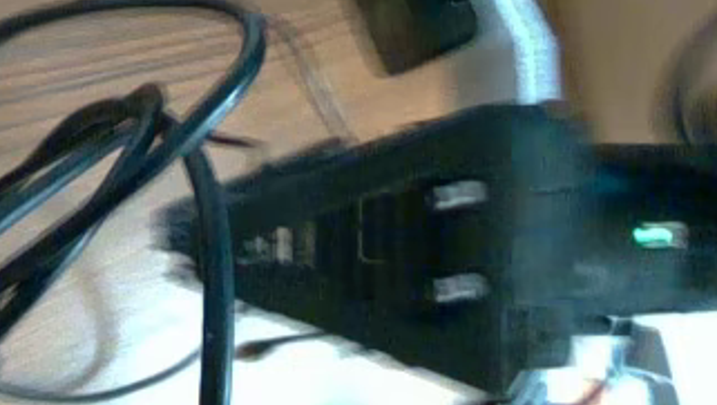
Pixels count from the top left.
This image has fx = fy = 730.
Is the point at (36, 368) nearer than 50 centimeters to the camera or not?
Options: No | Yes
Yes

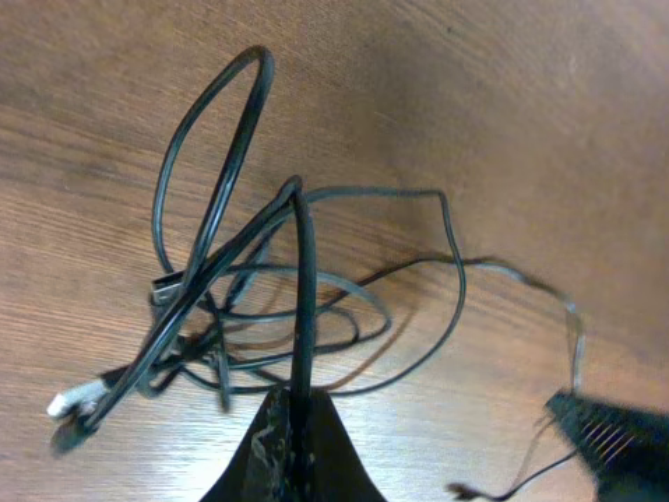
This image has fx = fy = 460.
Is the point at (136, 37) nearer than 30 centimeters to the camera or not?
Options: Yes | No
Yes

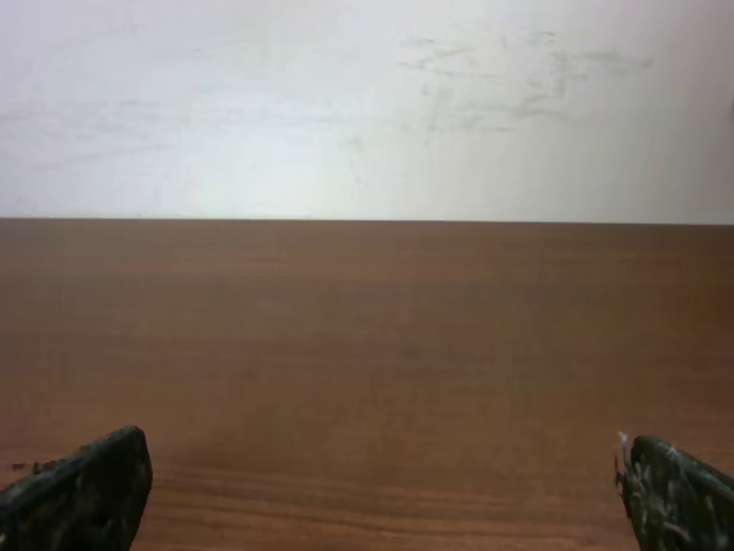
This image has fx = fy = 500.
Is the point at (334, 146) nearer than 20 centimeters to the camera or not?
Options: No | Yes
No

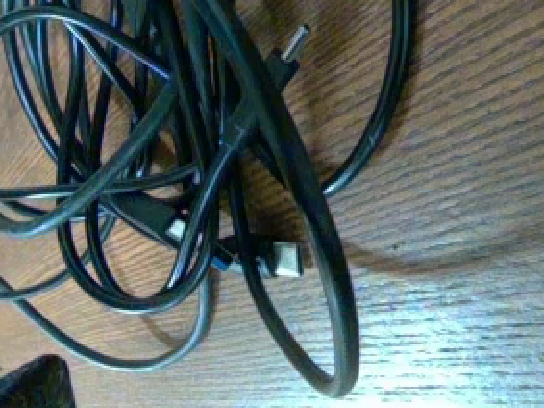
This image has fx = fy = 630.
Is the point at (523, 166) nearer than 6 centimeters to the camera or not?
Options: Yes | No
No

